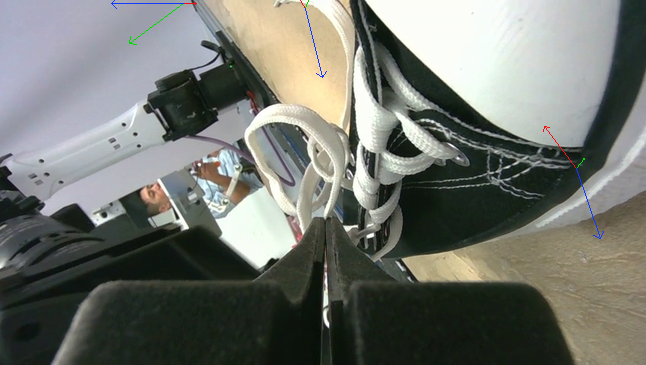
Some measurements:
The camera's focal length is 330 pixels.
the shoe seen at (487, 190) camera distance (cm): 9
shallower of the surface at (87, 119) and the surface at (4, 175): surface at (4, 175)
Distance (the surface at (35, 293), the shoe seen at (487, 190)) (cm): 18
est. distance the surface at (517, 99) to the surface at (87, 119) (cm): 90
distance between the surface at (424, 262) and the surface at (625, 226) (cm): 16
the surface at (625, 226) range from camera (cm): 9
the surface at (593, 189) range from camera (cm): 7
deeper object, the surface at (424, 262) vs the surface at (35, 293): surface at (424, 262)
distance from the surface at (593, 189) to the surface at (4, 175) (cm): 57
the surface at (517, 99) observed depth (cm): 6
